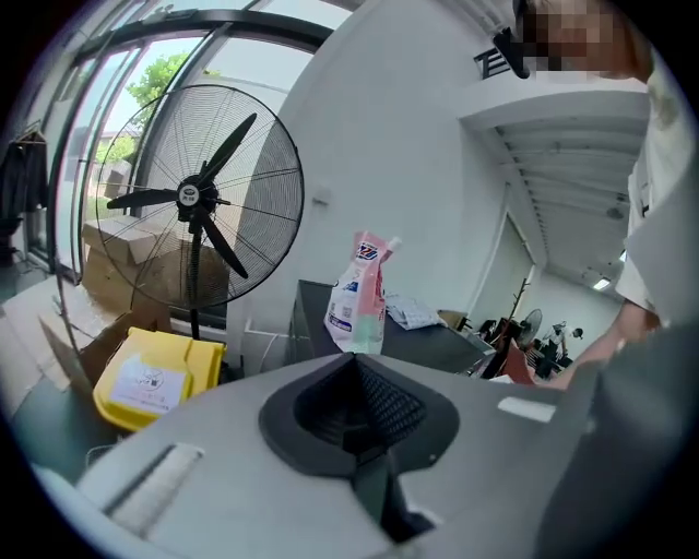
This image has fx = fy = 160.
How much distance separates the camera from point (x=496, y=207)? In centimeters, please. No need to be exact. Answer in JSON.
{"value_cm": 140}

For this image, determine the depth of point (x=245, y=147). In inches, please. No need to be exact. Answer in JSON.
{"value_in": 16}

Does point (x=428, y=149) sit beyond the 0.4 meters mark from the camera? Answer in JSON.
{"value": true}

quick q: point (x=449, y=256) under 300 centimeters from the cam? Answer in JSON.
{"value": true}

